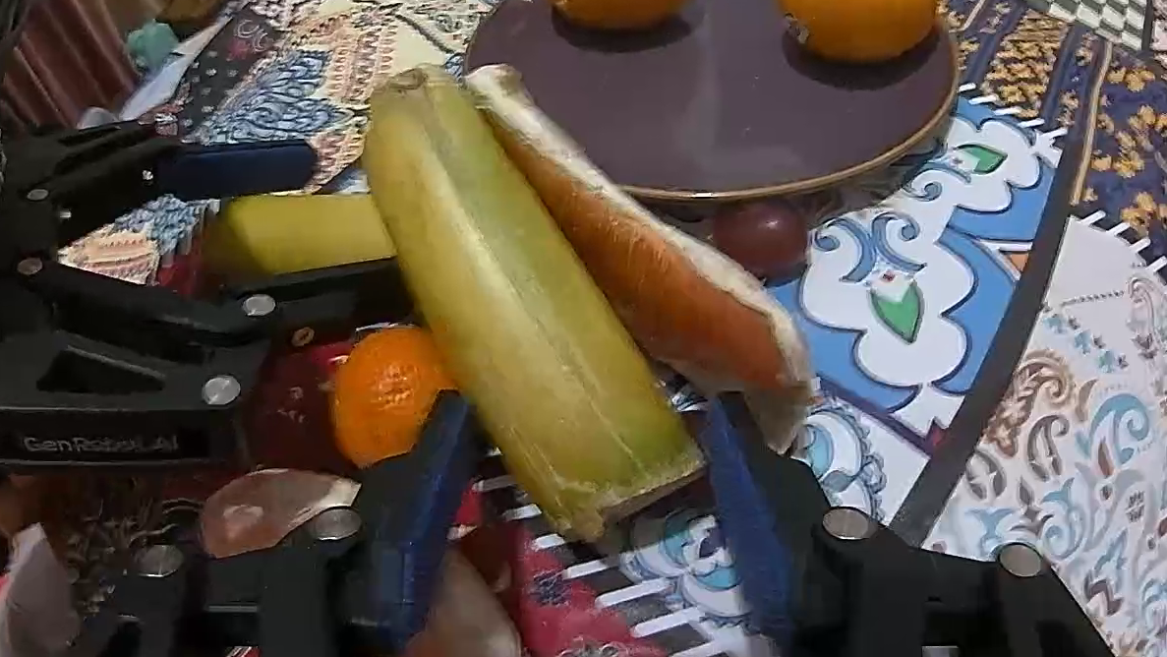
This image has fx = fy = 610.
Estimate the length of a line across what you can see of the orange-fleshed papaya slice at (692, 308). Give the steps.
Real span ≈ 8.4 cm
Edge pixels: (505, 150), (806, 405)
Span in the image = √((806 − 505)² + (405 − 150)²) = 394 px
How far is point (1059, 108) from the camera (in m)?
0.176
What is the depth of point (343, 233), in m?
0.170
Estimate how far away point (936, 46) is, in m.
0.192
